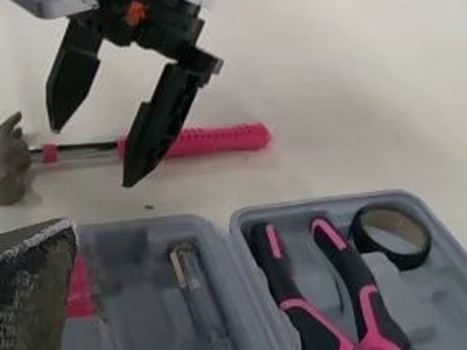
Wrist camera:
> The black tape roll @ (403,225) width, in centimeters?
4.2
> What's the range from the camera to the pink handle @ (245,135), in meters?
0.425
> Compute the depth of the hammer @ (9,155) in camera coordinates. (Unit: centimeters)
37.5
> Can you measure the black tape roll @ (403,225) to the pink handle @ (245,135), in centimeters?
12.3
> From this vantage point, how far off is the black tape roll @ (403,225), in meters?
0.360
